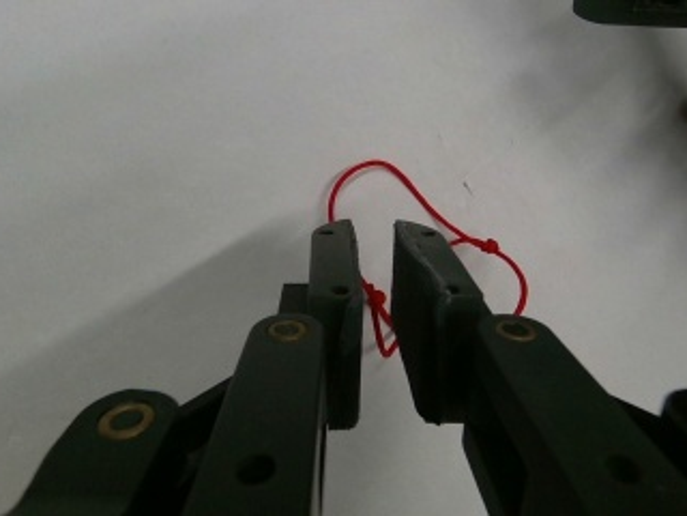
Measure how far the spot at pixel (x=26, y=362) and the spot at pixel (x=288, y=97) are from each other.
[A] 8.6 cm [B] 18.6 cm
[A]
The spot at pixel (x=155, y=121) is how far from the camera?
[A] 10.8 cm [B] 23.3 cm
[A]
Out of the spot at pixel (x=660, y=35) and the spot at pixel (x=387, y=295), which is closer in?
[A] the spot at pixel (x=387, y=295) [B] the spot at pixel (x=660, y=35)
[A]
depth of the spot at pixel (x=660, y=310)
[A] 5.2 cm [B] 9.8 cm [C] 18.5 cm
[C]
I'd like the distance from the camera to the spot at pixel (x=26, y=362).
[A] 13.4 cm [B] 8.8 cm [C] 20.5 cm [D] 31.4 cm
[B]
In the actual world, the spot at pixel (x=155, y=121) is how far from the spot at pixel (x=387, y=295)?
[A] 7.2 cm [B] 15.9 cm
[A]
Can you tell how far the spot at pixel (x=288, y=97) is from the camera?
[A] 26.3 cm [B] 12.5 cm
[B]
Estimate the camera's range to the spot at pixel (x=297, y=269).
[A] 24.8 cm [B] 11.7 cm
[B]
